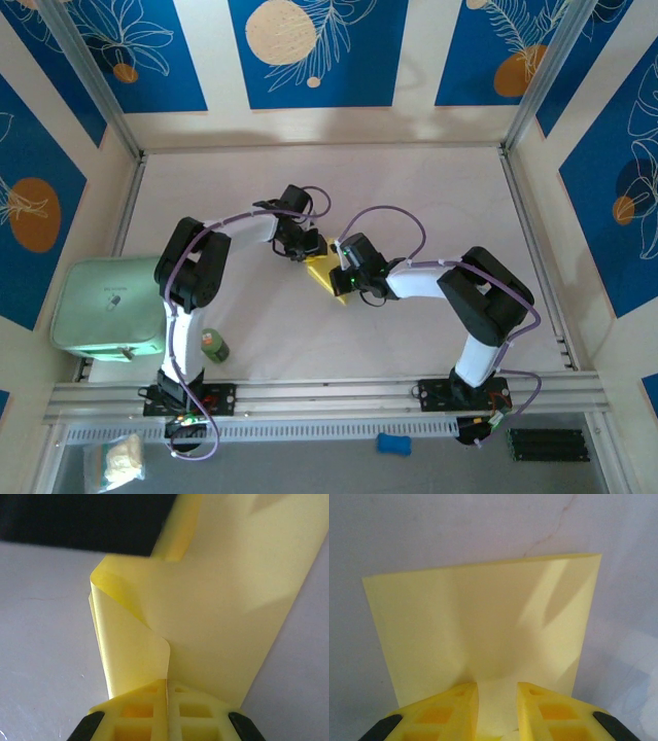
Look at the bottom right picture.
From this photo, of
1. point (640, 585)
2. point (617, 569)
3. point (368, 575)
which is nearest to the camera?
point (368, 575)

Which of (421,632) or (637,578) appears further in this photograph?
(637,578)

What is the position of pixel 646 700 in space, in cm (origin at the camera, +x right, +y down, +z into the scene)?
(18.6, 10.1, 24.3)

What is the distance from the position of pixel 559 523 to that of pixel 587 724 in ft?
0.254

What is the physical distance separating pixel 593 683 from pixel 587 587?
87 millimetres

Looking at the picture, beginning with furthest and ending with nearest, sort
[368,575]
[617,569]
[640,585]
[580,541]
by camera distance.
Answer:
[640,585] → [617,569] → [580,541] → [368,575]

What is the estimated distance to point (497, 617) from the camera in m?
0.088

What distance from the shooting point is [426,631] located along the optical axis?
74 millimetres

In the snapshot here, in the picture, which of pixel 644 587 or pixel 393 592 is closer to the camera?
pixel 393 592

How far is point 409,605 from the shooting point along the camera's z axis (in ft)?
0.221

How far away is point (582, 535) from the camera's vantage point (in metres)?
0.097

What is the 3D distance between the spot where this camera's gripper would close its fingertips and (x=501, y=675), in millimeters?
9

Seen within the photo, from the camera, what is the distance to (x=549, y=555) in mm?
91

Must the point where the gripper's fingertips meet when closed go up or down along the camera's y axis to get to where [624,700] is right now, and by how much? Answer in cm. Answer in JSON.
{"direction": "down", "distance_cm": 5.0}

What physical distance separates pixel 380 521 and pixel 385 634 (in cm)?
3.5

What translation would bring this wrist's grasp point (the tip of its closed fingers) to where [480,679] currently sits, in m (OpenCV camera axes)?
(-0.008, -0.006, 0.001)

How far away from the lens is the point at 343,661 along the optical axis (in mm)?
63

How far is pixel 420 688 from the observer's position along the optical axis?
0.263 feet

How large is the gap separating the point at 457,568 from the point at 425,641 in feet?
0.096

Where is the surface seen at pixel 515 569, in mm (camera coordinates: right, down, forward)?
(9, -20, 83)

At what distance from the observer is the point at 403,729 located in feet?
0.184

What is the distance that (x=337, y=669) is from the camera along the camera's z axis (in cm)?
6.3

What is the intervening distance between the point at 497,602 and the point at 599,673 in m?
0.118

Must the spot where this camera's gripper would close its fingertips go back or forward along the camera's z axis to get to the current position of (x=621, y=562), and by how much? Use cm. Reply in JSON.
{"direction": "forward", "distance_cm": 2.8}

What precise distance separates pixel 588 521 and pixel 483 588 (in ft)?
0.203

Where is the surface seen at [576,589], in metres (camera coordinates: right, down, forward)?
(0.043, -0.015, 0.106)
